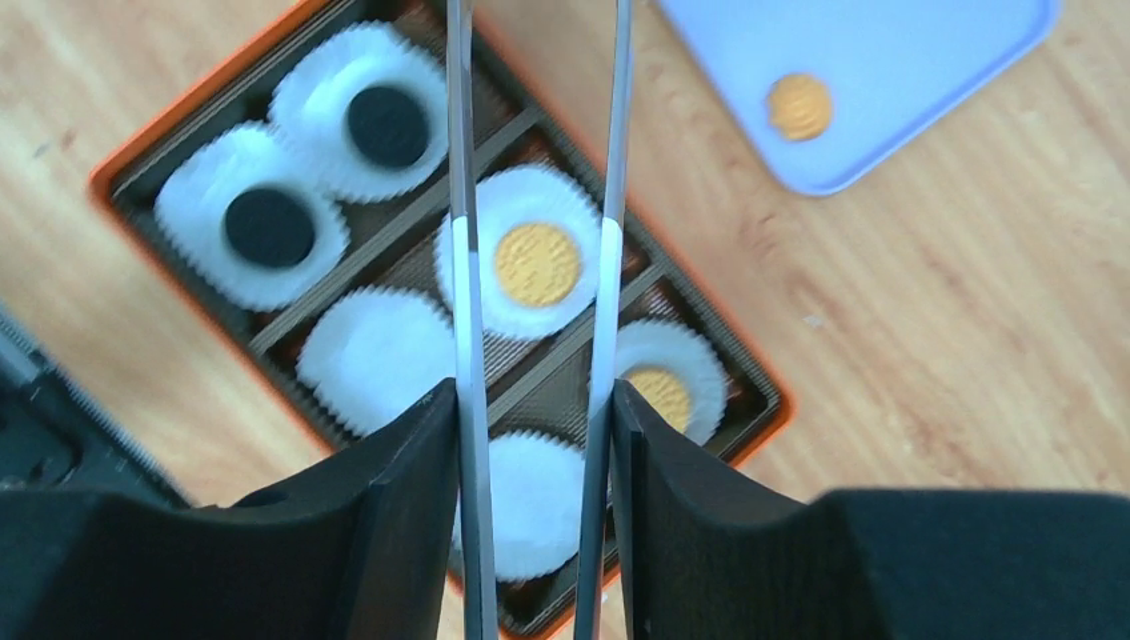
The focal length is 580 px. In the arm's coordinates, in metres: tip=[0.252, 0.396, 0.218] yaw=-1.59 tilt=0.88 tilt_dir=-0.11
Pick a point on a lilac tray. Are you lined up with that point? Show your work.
Lilac tray: at (900, 54)
Spot straight below the gripper: (515, 352)
Offset right in the picture: about 0.241 m
Offset up in the picture: about 0.187 m
Picture right, in the arm's axes = (cos(yaw), sin(yaw)) = (cos(-1.59), sin(-1.59)) = (-0.019, -1.000)
Picture up, in the arm's axes = (-sin(yaw), cos(yaw)) = (1.000, -0.019)
Move = offset right * picture right + offset up * picture up = 0.241 * (-0.019, -1.000) + 0.187 * (1.000, -0.019) = (0.182, -0.245) m
Goal = tip + move = (0.252, 0.396) + (0.182, -0.245) = (0.434, 0.151) m
Length of the move = sqrt(0.182^2 + (-0.245)^2) = 0.305 m
Lined up (within 0.02 m)? 0.305 >= 0.02, so no
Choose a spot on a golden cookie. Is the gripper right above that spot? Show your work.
Golden cookie: at (535, 256)
Spot straight below the gripper: (515, 352)
Offset right in the picture: about 0.011 m
Offset up in the picture: about 0.055 m
Picture right, in the arm's axes = (cos(yaw), sin(yaw)) = (cos(-1.59), sin(-1.59)) = (-0.019, -1.000)
Picture up, in the arm's axes = (-sin(yaw), cos(yaw)) = (1.000, -0.019)
Move = offset right * picture right + offset up * picture up = 0.011 * (-0.019, -1.000) + 0.055 * (1.000, -0.019) = (0.055, -0.012) m
Goal = tip + move = (0.252, 0.396) + (0.055, -0.012) = (0.307, 0.384) m
Length of the move = sqrt(0.055^2 + (-0.012)^2) = 0.056 m
Lined up (within 0.02 m)? 0.056 >= 0.02, so no
